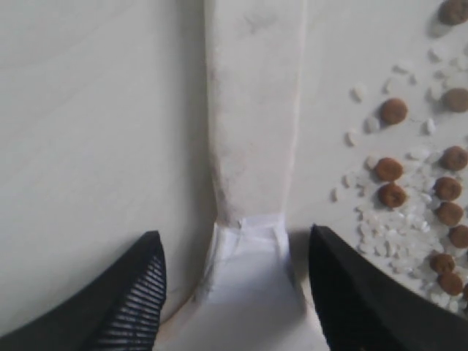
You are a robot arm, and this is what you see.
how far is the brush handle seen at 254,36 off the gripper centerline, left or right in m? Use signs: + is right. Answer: 0.004
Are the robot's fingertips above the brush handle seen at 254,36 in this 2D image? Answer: no
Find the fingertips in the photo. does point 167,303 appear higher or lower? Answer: lower
